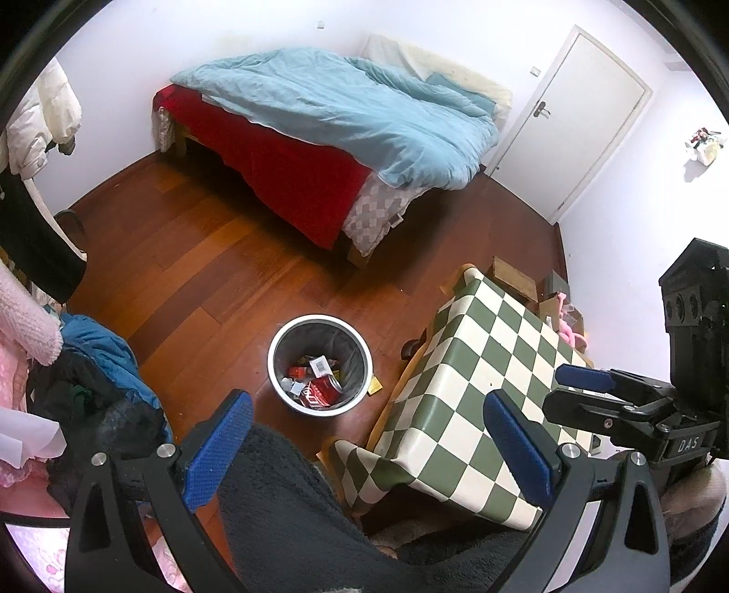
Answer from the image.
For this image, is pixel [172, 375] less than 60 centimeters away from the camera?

No.

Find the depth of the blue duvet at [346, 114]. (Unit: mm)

Roughly 733 millimeters from the viewpoint.

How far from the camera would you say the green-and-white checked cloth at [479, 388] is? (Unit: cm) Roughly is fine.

Estimated at 53 centimeters.

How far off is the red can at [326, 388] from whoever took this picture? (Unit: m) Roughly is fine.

0.72 meters or so.

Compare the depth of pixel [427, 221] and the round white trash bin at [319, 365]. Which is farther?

The farther one is pixel [427, 221].

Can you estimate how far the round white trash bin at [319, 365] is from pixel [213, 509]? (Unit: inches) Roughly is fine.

About 22 inches.

